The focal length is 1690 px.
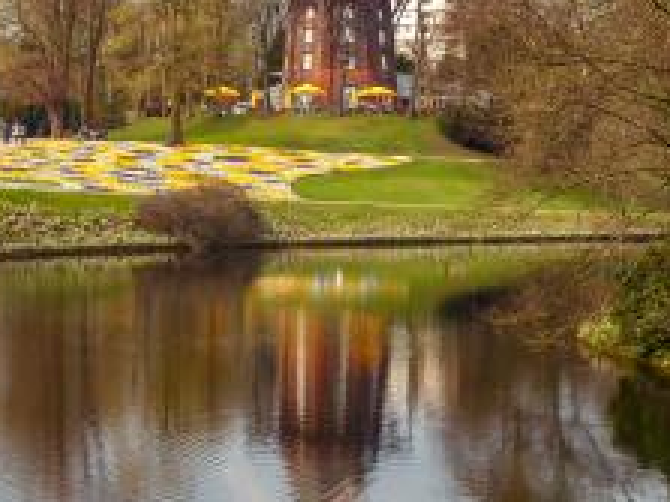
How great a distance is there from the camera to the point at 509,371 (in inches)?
1113

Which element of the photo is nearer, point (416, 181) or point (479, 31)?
point (479, 31)

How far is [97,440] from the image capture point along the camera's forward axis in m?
21.5

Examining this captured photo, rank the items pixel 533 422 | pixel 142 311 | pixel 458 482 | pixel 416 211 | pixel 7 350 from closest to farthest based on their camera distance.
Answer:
pixel 458 482 < pixel 533 422 < pixel 7 350 < pixel 142 311 < pixel 416 211

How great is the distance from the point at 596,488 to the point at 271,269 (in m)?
25.4

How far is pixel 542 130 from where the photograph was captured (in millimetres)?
35522

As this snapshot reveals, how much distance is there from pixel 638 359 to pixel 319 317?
750 cm

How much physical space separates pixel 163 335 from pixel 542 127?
9552mm

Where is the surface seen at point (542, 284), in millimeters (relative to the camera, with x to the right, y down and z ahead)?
(3984, 619, 33051)

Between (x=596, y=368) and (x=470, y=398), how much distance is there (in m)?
4.05

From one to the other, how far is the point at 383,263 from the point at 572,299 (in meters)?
15.8

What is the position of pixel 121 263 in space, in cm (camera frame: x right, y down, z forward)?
(-579, 33, 4579)

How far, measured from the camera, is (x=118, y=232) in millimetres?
49399

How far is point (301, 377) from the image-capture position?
27177 mm

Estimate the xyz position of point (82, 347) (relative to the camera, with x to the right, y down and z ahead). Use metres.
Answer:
(-4.39, 1.67, 29.45)

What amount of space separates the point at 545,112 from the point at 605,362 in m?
6.51

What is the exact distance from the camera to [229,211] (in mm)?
49469

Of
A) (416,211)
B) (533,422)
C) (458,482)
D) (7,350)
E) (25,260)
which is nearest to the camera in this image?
(458,482)

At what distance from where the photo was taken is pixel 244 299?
123 feet

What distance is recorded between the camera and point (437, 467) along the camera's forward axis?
20840 millimetres

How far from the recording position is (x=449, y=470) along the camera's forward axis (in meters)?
20.7

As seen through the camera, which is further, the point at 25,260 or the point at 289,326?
the point at 25,260

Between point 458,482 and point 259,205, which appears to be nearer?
point 458,482
